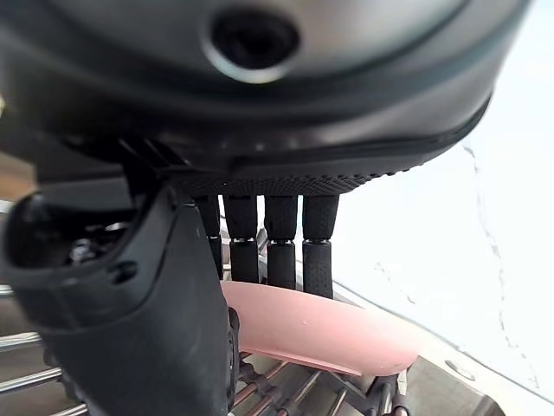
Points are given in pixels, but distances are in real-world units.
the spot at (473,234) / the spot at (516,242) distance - 5.1 cm
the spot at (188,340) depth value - 6.3 cm
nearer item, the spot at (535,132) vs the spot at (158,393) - the spot at (158,393)
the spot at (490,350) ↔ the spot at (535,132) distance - 31.5 cm
